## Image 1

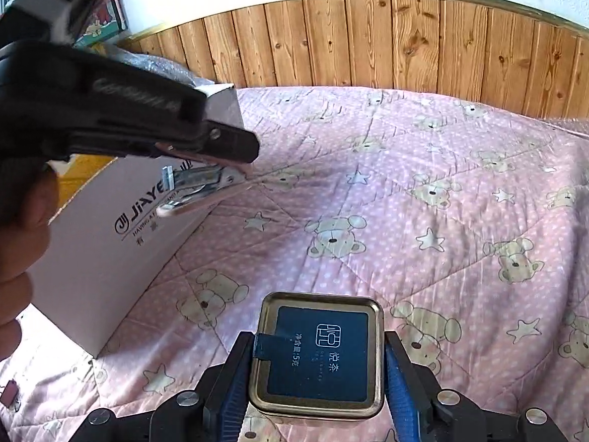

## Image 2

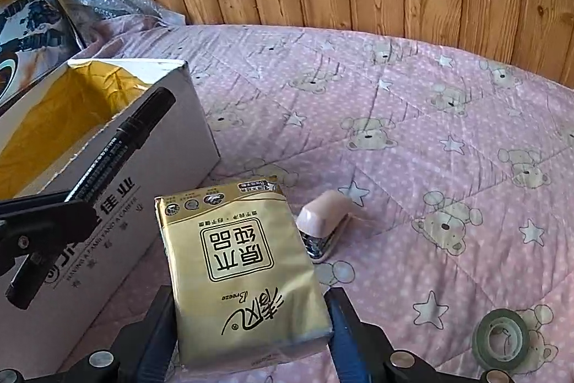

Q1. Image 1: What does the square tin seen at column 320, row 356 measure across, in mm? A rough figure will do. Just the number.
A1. 46

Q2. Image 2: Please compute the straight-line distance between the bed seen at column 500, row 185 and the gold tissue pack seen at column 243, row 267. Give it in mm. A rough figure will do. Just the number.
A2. 287

